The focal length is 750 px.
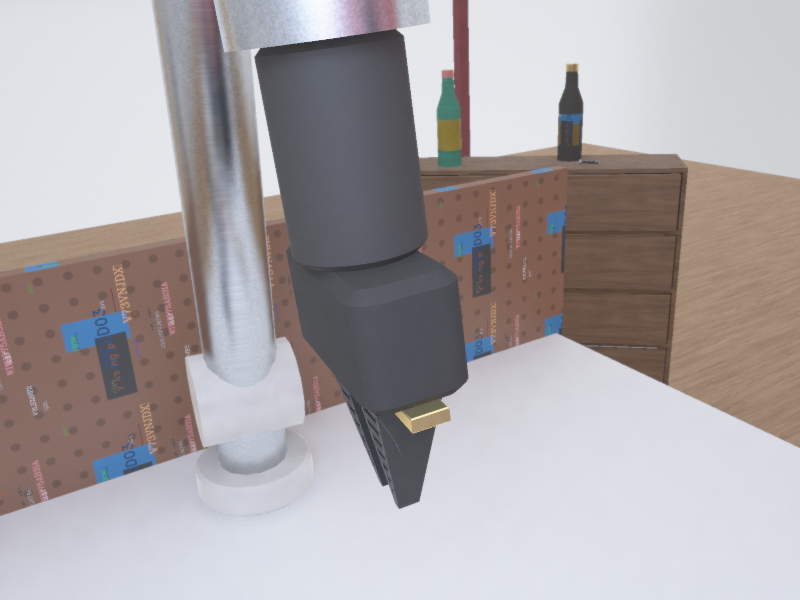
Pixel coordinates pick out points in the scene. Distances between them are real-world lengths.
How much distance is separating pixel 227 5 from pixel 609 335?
1768mm

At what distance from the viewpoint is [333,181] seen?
0.832 ft

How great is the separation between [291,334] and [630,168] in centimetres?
113.6

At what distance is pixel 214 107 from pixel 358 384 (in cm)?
40.4

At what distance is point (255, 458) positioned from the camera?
765 mm

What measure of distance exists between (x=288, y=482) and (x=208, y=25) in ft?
1.455

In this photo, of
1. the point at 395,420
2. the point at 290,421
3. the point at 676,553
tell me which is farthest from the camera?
the point at 290,421

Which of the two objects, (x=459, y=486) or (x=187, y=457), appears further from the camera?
(x=187, y=457)

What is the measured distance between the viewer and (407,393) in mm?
260

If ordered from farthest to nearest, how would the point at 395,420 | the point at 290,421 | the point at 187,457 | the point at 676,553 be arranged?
the point at 187,457
the point at 290,421
the point at 676,553
the point at 395,420

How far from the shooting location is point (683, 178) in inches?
68.18

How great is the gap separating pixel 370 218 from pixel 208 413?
0.510 m

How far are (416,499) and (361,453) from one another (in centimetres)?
55.1

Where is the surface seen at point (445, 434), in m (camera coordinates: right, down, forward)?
(0.054, 0.160, 0.889)

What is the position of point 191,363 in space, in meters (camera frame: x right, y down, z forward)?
(-0.206, 0.063, 0.735)

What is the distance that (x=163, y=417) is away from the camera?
847 mm

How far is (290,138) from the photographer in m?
0.254

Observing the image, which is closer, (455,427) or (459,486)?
(459,486)

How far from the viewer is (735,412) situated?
7.065ft

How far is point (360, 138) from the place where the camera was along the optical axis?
25.0 centimetres

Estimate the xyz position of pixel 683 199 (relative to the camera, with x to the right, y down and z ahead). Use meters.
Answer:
(0.665, -0.236, 1.749)

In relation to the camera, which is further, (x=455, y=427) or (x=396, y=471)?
(x=455, y=427)

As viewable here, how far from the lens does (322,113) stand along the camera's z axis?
24.6cm
